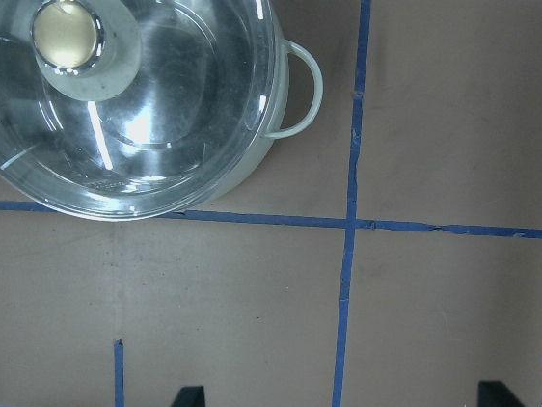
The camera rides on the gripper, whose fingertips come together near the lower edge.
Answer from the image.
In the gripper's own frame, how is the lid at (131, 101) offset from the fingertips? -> 0.149 m left, 0.142 m up, 0.202 m forward.
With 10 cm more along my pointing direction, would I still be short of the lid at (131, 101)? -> Yes.
